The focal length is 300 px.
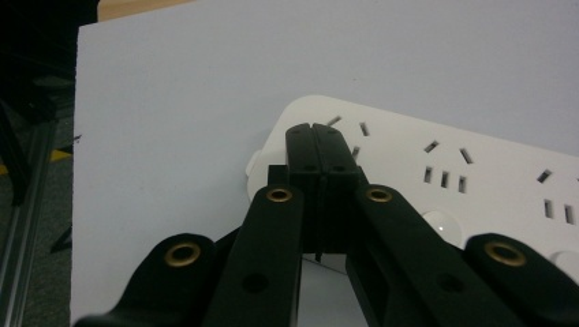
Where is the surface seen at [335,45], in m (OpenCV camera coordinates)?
(0.033, -0.086, 0.215)

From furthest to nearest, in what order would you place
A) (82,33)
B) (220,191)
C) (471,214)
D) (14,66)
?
(14,66) → (82,33) → (220,191) → (471,214)

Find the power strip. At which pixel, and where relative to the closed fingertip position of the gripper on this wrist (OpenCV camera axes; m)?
[477, 177], offset (0.063, 0.004, 0.003)

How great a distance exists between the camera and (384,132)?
12.8 cm

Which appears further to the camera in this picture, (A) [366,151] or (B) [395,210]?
(A) [366,151]

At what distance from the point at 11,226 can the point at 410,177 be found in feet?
3.853

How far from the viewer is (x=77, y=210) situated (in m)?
0.149

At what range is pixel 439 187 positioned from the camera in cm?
11.2

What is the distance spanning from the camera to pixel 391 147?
4.85 inches

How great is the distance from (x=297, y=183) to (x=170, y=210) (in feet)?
0.294

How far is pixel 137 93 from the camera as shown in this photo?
19.5 centimetres

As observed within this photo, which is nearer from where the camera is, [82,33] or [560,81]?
[560,81]

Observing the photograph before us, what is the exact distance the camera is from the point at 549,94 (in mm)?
179

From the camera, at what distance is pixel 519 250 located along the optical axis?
0.061 meters

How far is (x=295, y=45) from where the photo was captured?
21.7cm

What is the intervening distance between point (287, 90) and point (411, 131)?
8.9 centimetres

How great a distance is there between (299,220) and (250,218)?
0.011 m

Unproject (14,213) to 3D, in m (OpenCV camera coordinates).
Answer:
(-0.844, 0.152, 0.902)
